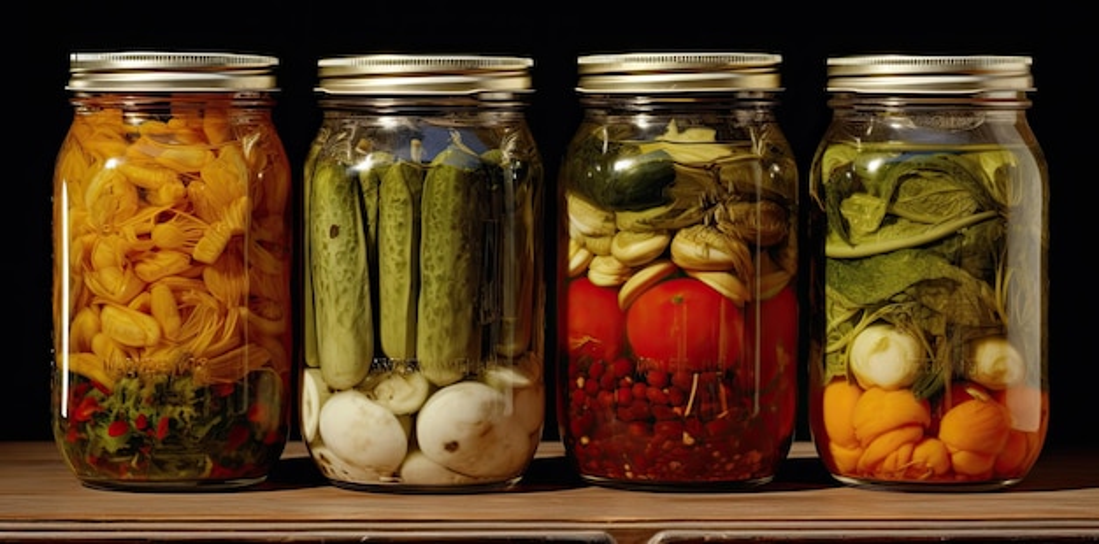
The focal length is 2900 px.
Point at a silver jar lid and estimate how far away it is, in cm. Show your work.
Location: (423, 74)
Opposite edges: (318, 74), (529, 74)
Span in the image = 529 - 318 = 211 px
True span ≈ 8.5 cm
Depth = focal length * true span / span in the image = 2900 * 8.5 / 211 = 116.8 cm
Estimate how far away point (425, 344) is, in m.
1.161
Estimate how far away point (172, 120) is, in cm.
117.7
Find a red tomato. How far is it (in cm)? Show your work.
Location: (687, 325)
Opposite edges: (627, 313), (743, 337)
Span in the image = sqrt((743 - 627)^2 + (337 - 313)^2) = 118 px
True span ≈ 4.8 cm
Depth = focal length * true span / span in the image = 2900 * 4.8 / 118 = 118.0 cm
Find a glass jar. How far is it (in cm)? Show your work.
Location: (172, 272)
Opposite edges: (172, 55), (172, 486)
Span in the image = 486 - 55 = 431 px
True span ≈ 17.5 cm
Depth = focal length * true span / span in the image = 2900 * 17.5 / 431 = 117.7 cm
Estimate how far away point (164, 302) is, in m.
1.160
